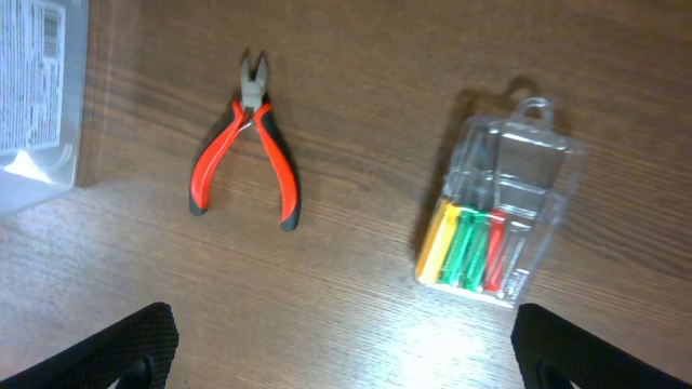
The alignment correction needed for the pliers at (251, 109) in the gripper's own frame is 5.9 centimeters left and 2.7 centimeters up.
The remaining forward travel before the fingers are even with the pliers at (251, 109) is 15.3 centimeters.
